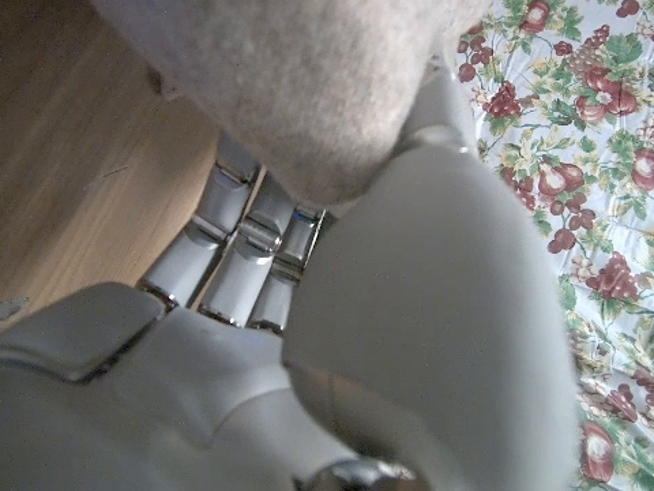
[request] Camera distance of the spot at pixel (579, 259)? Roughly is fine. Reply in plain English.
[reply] From where the picture was taken, the spot at pixel (579, 259) is about 674 mm away.
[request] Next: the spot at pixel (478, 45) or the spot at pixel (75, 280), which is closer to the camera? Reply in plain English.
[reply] Between the spot at pixel (75, 280) and the spot at pixel (478, 45), the nearer to the camera turns out to be the spot at pixel (75, 280).
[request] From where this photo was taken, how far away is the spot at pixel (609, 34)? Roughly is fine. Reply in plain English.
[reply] The spot at pixel (609, 34) lies at roughly 785 mm from the camera.
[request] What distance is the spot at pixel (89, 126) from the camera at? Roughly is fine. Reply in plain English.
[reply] The spot at pixel (89, 126) sits 192 mm from the camera.
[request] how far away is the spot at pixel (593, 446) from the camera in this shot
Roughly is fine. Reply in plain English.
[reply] In this image, the depth of the spot at pixel (593, 446) is roughly 581 mm.
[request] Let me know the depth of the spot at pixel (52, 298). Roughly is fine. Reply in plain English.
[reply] Measured from the camera, the spot at pixel (52, 298) is 217 mm away.
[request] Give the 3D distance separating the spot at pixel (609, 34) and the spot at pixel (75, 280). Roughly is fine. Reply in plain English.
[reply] Measured in 3D, the distance from the spot at pixel (609, 34) to the spot at pixel (75, 280) is 1150 mm.
